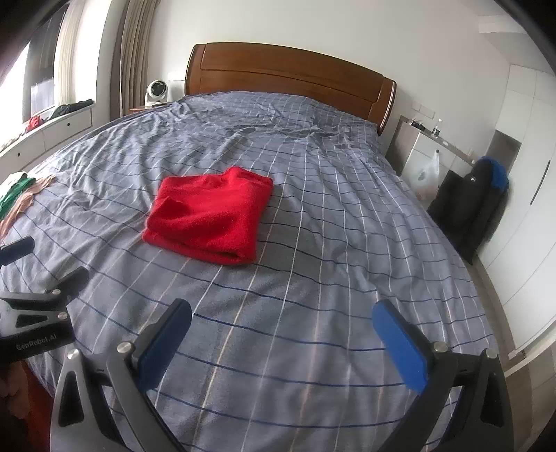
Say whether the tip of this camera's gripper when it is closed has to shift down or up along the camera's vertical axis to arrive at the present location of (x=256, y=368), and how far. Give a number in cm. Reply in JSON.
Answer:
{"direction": "down", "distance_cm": 10.4}

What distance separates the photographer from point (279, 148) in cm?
73.5

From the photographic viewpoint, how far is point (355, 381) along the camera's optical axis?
20.2cm

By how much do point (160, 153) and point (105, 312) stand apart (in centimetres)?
49.9

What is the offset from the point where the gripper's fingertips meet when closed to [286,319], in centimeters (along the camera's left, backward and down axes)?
(-0.6, -12.8, 6.5)

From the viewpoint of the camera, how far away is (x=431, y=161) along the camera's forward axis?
1300mm

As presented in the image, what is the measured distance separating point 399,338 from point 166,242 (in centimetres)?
31.2

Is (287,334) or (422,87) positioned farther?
(422,87)

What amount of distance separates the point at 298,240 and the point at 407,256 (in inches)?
9.54

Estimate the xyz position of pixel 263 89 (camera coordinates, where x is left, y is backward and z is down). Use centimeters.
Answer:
(13.7, -146.5, -123.3)

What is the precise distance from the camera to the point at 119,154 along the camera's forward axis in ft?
1.62

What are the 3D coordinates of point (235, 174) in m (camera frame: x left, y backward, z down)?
(0.098, -0.442, -0.140)

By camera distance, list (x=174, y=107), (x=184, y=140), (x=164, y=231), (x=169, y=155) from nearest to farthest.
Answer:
(x=164, y=231), (x=169, y=155), (x=184, y=140), (x=174, y=107)

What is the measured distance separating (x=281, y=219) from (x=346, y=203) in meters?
0.20

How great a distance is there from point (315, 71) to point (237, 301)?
1.83 metres

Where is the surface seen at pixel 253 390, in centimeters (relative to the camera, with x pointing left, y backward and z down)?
(2.8, -18.1, 15.8)

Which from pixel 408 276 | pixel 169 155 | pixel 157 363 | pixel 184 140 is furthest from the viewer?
pixel 184 140

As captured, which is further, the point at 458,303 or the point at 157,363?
the point at 458,303

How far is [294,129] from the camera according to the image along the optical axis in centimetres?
105.8

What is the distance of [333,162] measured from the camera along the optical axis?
0.74 meters

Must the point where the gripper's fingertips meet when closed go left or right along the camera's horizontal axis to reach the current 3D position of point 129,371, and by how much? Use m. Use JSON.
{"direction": "left", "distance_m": 0.051}

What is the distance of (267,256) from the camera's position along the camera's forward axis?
0.33 metres

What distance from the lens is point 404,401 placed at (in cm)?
18.1

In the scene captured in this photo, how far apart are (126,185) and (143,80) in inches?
88.69

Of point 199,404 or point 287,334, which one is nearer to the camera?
point 199,404

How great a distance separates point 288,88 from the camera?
1441 millimetres

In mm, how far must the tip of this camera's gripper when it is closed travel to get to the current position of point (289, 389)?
139
